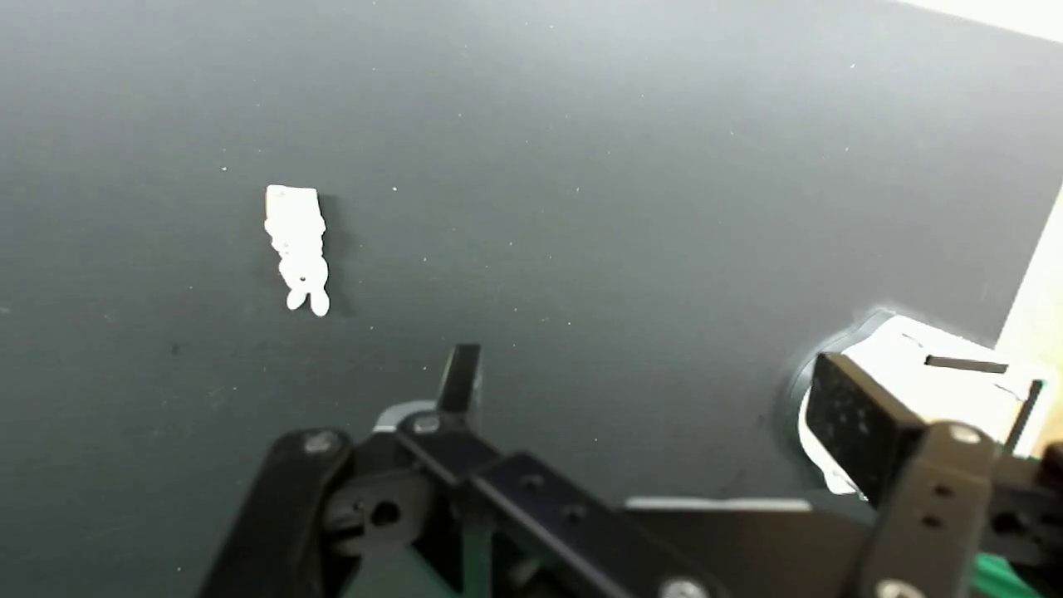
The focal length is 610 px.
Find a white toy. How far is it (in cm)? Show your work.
Location: (293, 210)
Endpoints: (292, 188), (300, 306)
Span in the image = sqrt((300 - 292)^2 + (306 - 188)^2) = 118 px
True span: about 9.3 cm
Distance = focal length * true span / span in the image = 610 * 9.3 / 118 = 48.1 cm
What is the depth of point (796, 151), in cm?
51.8
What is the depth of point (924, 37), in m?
0.508
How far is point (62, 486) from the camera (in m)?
0.494
